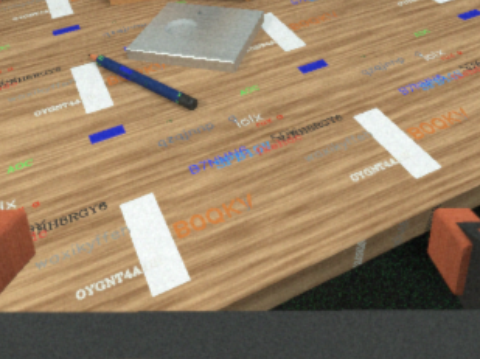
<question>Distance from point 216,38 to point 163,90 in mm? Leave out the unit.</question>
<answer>79</answer>
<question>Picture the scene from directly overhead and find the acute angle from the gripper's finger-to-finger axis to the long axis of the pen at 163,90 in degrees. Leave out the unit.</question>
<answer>37</answer>
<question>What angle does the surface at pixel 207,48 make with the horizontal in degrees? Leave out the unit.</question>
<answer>0</answer>
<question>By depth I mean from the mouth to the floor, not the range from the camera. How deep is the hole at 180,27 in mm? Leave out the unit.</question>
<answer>5</answer>
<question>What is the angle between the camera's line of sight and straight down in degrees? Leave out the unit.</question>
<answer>43</answer>
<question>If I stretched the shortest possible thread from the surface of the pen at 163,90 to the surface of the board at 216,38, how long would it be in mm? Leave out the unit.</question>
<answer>14</answer>
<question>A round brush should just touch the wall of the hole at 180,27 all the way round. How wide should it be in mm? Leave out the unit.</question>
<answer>29</answer>
